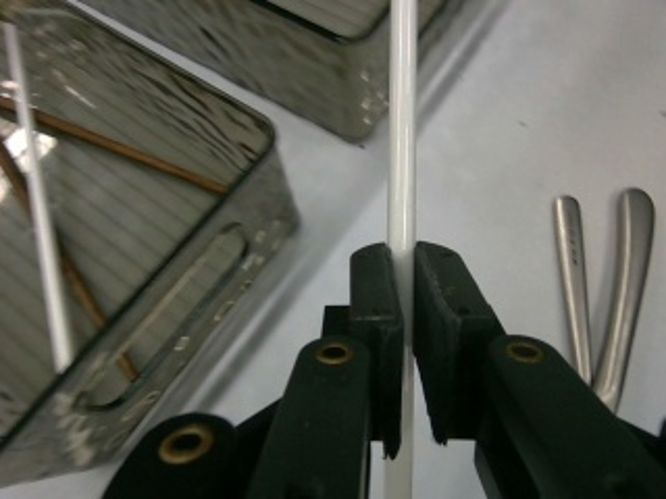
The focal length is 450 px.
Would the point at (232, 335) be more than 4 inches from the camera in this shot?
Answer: Yes
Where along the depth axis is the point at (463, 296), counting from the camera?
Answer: It's about 0.079 metres away.
